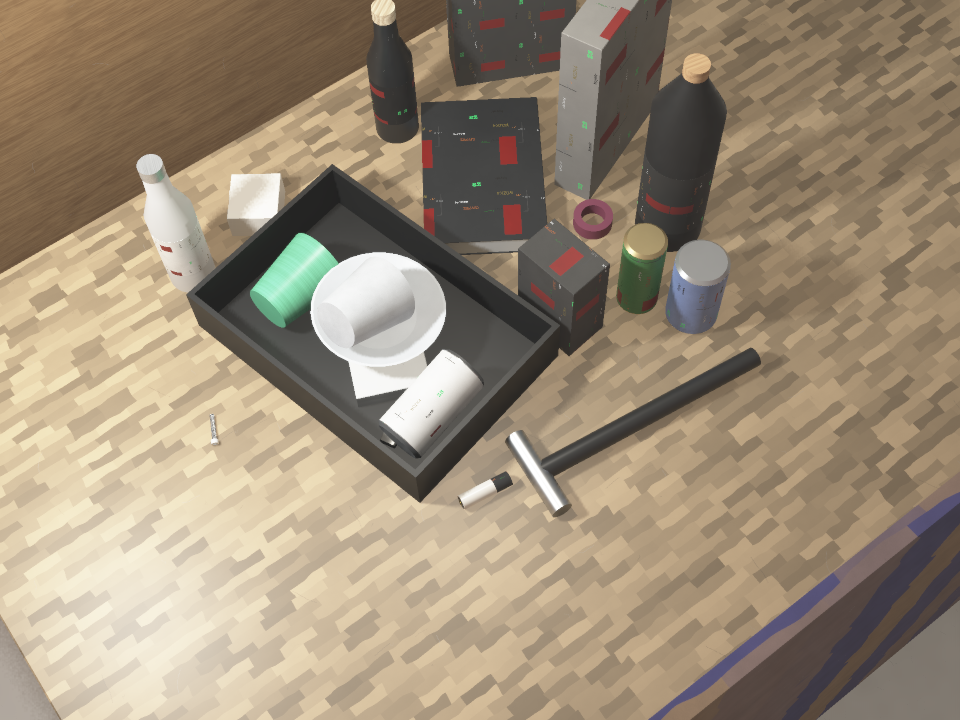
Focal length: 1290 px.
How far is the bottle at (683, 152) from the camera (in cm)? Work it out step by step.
Actual span ≈ 8.5 cm
Edge pixels: (646, 144), (716, 159)
Span in pixels = √((716 − 646)² + (159 − 144)²) = 72 px
Depth = focal length × actual span ÷ span in pixels = 1290 × 8.5 ÷ 72 = 152.3 cm
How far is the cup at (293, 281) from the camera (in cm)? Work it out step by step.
Actual span ≈ 11.2 cm
Edge pixels: (266, 316), (323, 246)
Span in pixels = √((323 − 266)² + (316 − 246)²) = 90 px
Depth = focal length × actual span ÷ span in pixels = 1290 × 11.2 ÷ 90 = 160.5 cm
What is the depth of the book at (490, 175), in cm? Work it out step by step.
Actual span ≈ 15.8 cm
Edge pixels: (423, 179), (542, 173)
Span in pixels = √((542 − 423)² + (179 − 173)²) = 119 px
Depth = focal length × actual span ÷ span in pixels = 1290 × 15.8 ÷ 119 = 171.3 cm
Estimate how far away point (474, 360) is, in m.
1.613
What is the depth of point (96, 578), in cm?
148.9
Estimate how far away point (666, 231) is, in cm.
164.9
